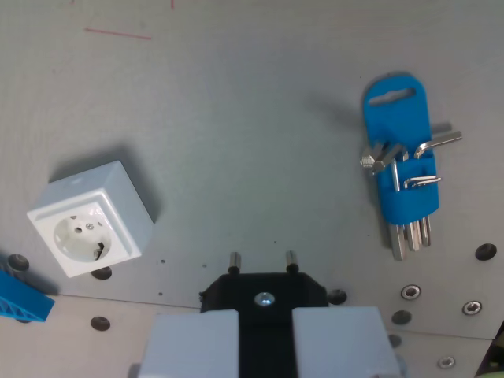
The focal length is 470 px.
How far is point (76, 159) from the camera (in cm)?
36.9
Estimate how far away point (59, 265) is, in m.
0.42
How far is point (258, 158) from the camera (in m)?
0.37
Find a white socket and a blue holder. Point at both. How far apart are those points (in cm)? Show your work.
White socket: at (91, 220), depth ~ 35.5 cm
Blue holder: at (399, 121), depth ~ 35.1 cm
Difference in the image plane ~ 24.0 cm
Depth difference = 35.5 - 35.1 = 0.4 cm
Distance = sqrt(difference in the image plane**2 + depth difference**2) = sqrt(24.0**2 + 0.4**2) = 24.0 cm
